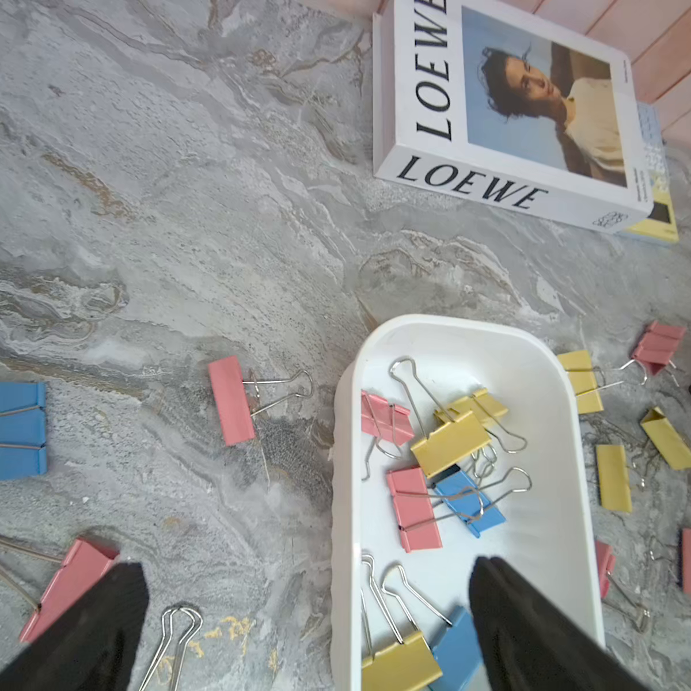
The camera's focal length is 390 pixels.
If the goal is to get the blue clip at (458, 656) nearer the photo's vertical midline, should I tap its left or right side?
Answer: right
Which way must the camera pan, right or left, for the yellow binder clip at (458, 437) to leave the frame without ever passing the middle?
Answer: left
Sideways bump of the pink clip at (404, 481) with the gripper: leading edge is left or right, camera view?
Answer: right
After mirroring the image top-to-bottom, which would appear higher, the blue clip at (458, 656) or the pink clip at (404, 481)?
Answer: the blue clip
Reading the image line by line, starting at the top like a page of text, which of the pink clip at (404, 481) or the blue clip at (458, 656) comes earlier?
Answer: the pink clip
